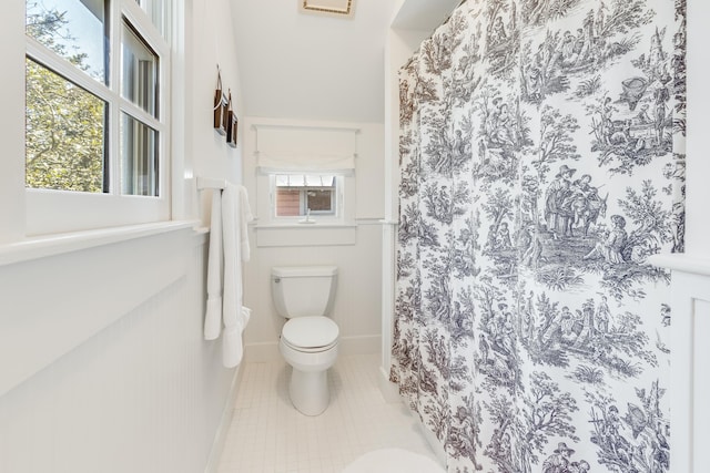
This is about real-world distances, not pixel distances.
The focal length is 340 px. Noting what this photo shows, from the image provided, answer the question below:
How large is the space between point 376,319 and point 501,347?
1.76 meters

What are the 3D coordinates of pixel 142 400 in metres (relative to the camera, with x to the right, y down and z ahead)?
(-0.47, 0.37, 0.76)

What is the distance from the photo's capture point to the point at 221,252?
1333 millimetres

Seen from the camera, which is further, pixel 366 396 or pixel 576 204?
pixel 366 396

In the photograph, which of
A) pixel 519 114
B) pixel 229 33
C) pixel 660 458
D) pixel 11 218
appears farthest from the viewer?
pixel 229 33

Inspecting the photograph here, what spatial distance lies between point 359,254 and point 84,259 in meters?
2.26

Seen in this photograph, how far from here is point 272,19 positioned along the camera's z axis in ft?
6.58

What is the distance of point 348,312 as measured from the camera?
2.73 m

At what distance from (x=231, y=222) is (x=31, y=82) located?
81 cm

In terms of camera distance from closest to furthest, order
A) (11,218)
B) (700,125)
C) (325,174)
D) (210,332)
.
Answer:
1. (11,218)
2. (700,125)
3. (210,332)
4. (325,174)

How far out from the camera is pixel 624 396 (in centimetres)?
71

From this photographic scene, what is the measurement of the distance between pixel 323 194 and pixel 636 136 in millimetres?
2211

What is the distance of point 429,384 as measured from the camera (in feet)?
5.36

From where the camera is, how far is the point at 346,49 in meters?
2.18

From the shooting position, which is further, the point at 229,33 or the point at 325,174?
the point at 325,174

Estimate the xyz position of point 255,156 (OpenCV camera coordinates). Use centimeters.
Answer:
(-73, -59, 253)

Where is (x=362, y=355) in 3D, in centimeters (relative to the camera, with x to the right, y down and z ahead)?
(6, 95, 276)

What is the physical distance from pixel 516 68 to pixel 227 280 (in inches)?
47.1

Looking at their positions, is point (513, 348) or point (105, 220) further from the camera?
point (513, 348)

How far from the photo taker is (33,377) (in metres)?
0.42

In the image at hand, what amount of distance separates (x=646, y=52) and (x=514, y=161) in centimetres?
39

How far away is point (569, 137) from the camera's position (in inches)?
32.1

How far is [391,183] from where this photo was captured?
6.66 ft
